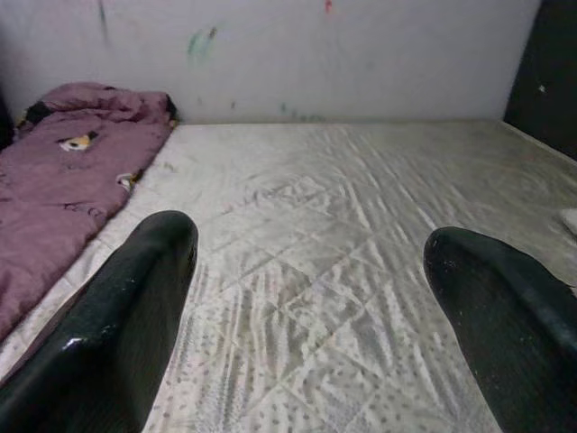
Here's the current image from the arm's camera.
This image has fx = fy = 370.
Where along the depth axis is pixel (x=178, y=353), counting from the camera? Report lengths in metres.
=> Pixel (x=178, y=353) sits about 0.515 m away.
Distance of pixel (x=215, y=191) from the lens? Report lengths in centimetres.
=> Estimated at 90.3 cm.
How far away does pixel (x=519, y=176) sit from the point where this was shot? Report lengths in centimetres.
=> Close to 100.2 cm.
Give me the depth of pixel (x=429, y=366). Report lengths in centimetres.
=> Approximately 49.6 cm.
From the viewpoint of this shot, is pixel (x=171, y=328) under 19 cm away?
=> yes
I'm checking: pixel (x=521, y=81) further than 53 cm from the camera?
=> yes
